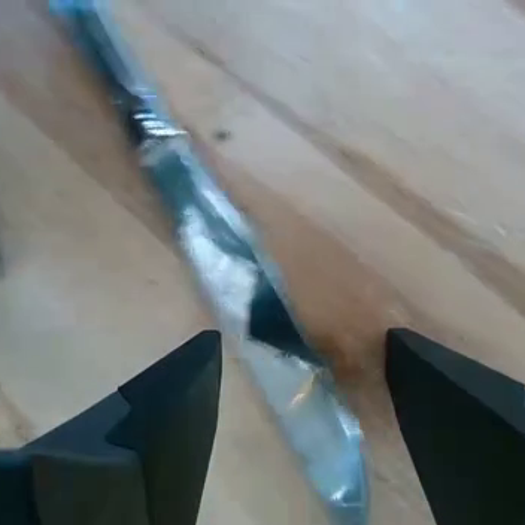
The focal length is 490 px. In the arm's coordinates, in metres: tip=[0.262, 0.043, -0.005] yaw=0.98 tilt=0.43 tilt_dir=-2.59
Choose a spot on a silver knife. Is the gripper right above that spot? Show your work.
Silver knife: at (239, 276)
Going straight down, the gripper lands at: (325, 339)
Gap right in the picture ≈ -0.023 m
Gap up in the picture ≈ 0.014 m
Picture right, in the arm's axes = (cos(yaw), sin(yaw)) = (cos(0.98), sin(0.98)) = (0.557, 0.830)
Picture up, in the arm's axes = (-sin(yaw), cos(yaw)) = (-0.830, 0.557)
Move = gap right * picture right + gap up * picture up = -0.023 * (0.557, 0.830) + 0.014 * (-0.830, 0.557) = (-0.024, -0.011) m
Target = tip + move = (0.262, 0.043) + (-0.024, -0.011) = (0.238, 0.032) m
Distance to move = sqrt((-0.024)^2 + (-0.011)^2) = 0.026 m
Lined up (within 0.02 m)? 0.026 >= 0.02, so no
